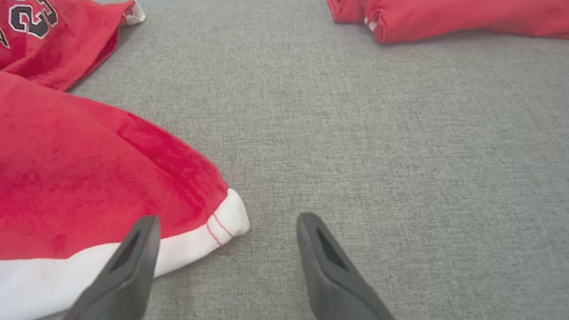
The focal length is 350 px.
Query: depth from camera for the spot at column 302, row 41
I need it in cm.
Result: Roughly 25.3 cm.
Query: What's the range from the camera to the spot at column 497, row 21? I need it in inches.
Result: Roughly 10.0 in.
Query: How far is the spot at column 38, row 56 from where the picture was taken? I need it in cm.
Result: The depth is 19.6 cm.
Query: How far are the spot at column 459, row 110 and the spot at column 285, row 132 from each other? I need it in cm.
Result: Around 9.5 cm, point to point.
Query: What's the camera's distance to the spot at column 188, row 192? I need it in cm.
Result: It's about 14.4 cm away.
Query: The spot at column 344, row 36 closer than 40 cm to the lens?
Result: yes
